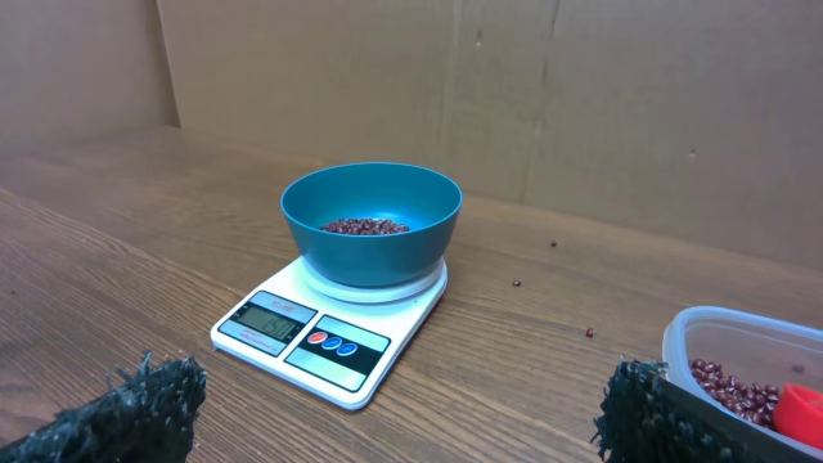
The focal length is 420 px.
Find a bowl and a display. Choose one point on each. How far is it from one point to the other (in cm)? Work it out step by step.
Bowl: pixel (404, 193), depth ≈ 46.7 cm
Display: pixel (259, 319), depth ≈ 36.3 cm
Difference in the image plane ≈ 17.3 cm
Depth difference = 46.7 - 36.3 = 10.4 cm
Straight-line distance = √(difference in the image plane² + depth difference²) = √(17.3² + 10.4²) = 20.2 cm
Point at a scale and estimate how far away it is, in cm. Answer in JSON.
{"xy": [324, 332], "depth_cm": 34.7}
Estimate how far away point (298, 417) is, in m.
0.30
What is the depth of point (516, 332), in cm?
38.1
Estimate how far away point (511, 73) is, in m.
0.58
